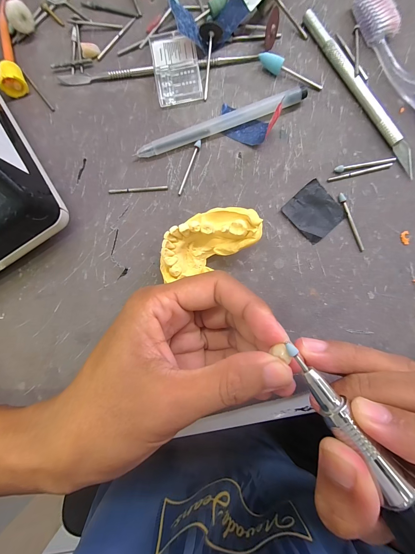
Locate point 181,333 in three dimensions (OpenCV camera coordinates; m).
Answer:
(-0.015, 0.033, 0.142)

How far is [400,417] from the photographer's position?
9.1 cm

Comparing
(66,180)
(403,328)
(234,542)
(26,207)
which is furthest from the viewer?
(234,542)

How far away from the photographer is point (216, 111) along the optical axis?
18.4cm

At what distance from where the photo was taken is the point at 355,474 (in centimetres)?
9.0

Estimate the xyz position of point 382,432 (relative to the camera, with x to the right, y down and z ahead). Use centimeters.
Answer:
(6.3, 5.6, 8.9)

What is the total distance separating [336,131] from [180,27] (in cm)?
12.5

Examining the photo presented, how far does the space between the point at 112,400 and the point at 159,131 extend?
0.591 feet

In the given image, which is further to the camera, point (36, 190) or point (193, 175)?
point (193, 175)

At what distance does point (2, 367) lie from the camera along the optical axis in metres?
0.179

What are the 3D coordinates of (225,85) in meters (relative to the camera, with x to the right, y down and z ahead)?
(0.014, -0.143, 0.185)

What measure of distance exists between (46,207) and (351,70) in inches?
8.67

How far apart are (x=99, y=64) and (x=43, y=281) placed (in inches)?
6.75

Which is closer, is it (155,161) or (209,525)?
(155,161)

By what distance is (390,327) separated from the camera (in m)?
0.167

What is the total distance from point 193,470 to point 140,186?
0.311m

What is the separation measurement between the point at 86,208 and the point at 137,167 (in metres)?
0.048

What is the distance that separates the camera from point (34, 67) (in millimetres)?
195

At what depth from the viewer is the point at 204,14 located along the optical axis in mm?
184

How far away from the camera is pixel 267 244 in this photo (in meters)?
0.175

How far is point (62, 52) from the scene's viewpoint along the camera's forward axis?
19.2cm

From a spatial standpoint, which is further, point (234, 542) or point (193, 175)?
point (234, 542)

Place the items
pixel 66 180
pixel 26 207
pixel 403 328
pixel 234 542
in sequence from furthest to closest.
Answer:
pixel 234 542 > pixel 66 180 > pixel 403 328 > pixel 26 207
